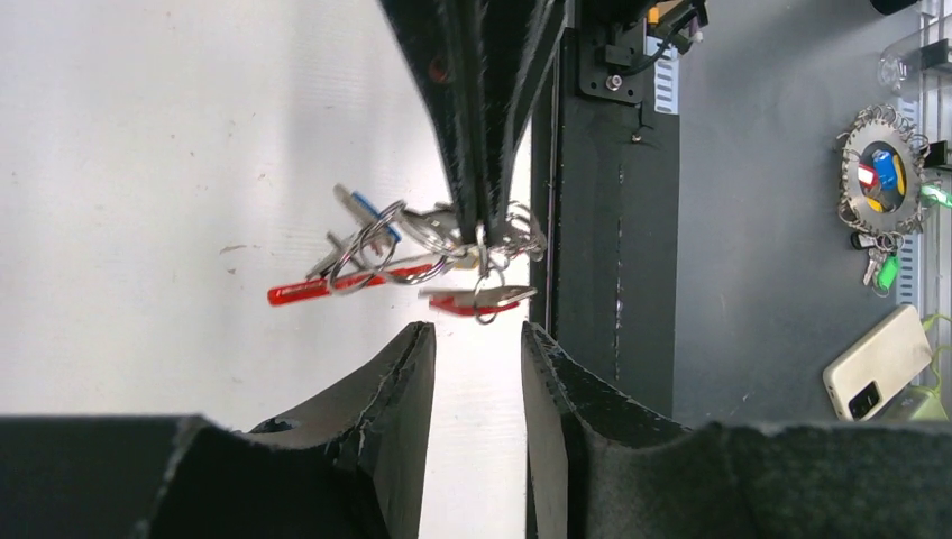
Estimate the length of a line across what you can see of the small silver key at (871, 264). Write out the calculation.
Real size ~ 4.4 cm
Opposite edges: (863, 282), (879, 249)
Size in pixels = sqrt((879 - 863)**2 + (282 - 249)**2) = 37 px
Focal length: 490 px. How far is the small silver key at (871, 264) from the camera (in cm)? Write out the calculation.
Distance = focal length * real size / size in pixels = 490 * 4.4 / 37 = 58.3 cm
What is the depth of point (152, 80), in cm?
33.2
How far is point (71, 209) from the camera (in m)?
0.316
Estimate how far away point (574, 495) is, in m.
0.066
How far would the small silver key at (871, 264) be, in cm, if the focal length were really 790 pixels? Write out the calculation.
Distance = focal length * real size / size in pixels = 790 * 4.4 / 37 = 93.9 cm
